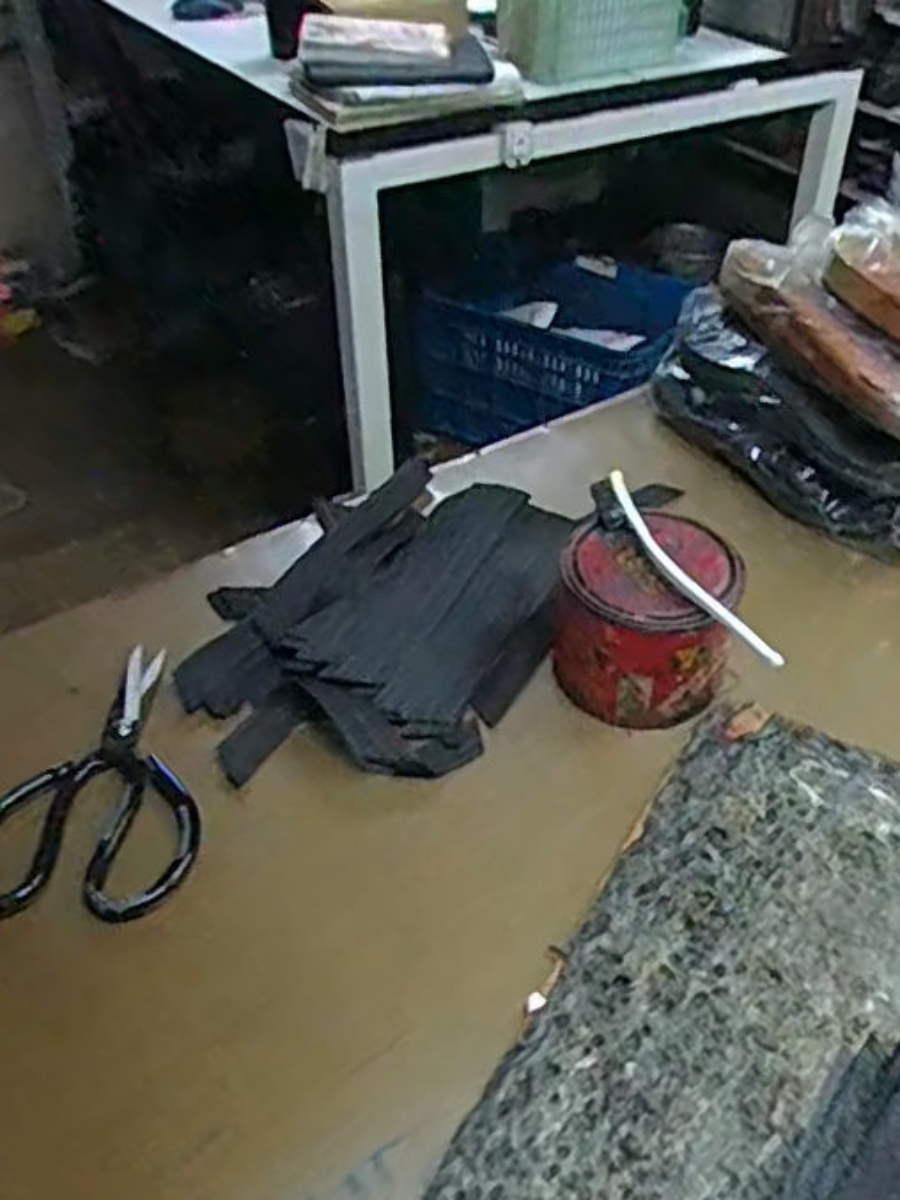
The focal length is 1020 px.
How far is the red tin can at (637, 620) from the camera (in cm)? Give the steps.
Opposite edges: (648, 509), (648, 730)
Physical size: about 13.2 cm
Size in the image = 730 - 509 = 221 px
Distance from the camera = focal length * physical size / size in the image = 1020 * 13.2 / 221 = 60.9 cm
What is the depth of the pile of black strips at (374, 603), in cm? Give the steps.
Opposite edges: (185, 657), (544, 657)
Physical size: about 23.3 cm
Size in the image = 544 - 185 = 359 px
Distance from the camera = focal length * physical size / size in the image = 1020 * 23.3 / 359 = 66.2 cm
